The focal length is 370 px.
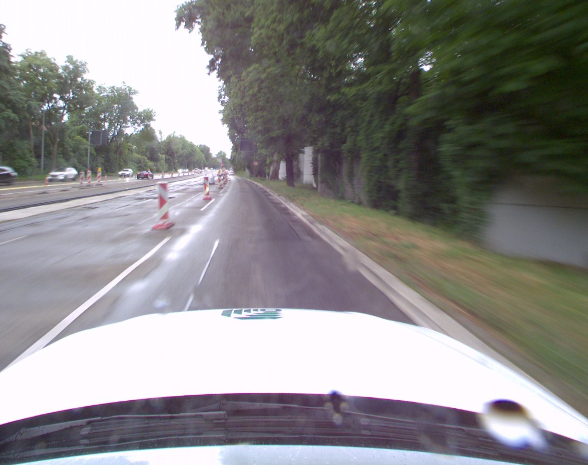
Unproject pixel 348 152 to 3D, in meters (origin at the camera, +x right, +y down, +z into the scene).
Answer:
(2.47, -3.69, 17.14)

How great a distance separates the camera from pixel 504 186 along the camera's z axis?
7.61m

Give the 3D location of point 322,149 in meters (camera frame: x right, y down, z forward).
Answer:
(1.68, -5.07, 22.62)

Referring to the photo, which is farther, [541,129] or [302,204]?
[302,204]

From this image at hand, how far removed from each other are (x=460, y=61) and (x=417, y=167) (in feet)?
34.4

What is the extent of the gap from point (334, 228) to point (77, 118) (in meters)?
65.9

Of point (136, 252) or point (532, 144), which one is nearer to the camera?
point (532, 144)

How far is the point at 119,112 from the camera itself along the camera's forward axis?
61.9 meters

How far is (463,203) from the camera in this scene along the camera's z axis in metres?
7.88

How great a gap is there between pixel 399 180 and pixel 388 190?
5.87 feet

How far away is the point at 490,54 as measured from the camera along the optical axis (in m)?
5.28

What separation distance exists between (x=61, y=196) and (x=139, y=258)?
52.9 ft

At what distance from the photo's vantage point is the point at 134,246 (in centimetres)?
731

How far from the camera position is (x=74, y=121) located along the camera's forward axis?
56.9m

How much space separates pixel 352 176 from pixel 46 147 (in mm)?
44352

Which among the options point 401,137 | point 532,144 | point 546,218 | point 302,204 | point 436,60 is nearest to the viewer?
point 436,60

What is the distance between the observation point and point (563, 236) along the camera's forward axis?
7.60m

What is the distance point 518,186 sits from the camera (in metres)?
7.60

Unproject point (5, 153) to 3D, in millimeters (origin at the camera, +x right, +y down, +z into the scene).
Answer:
(-33294, -8682, 37712)

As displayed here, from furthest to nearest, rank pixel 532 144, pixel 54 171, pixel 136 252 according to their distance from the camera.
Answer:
pixel 54 171
pixel 136 252
pixel 532 144

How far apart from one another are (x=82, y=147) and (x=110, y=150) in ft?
39.5

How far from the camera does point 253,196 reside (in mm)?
21719
